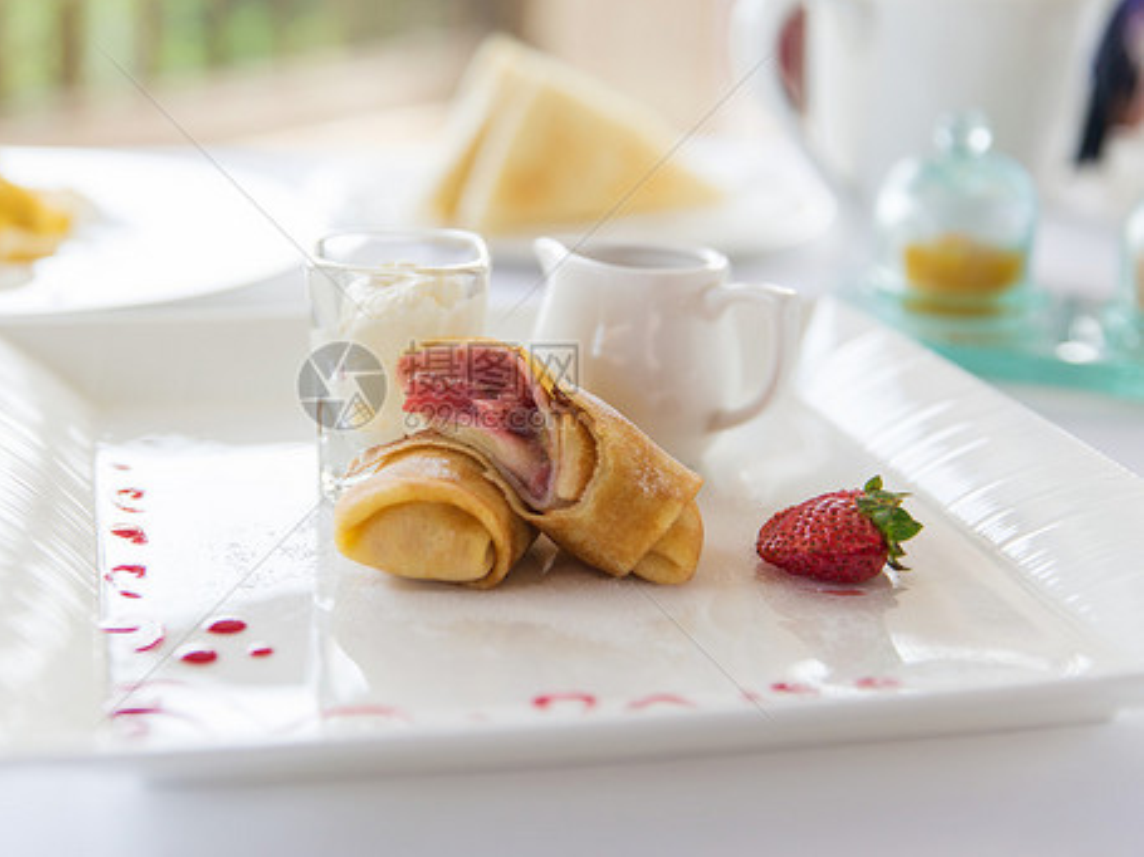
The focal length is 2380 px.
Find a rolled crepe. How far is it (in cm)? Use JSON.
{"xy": [559, 458], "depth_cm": 59.8}
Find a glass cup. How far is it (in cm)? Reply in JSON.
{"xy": [380, 327], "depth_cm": 64.5}
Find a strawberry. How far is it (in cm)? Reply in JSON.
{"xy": [841, 534], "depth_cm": 57.9}
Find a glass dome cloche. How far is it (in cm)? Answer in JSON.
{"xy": [956, 224], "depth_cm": 79.2}
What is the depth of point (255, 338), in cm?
72.5
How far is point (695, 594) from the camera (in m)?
0.582
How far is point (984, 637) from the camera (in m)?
0.563
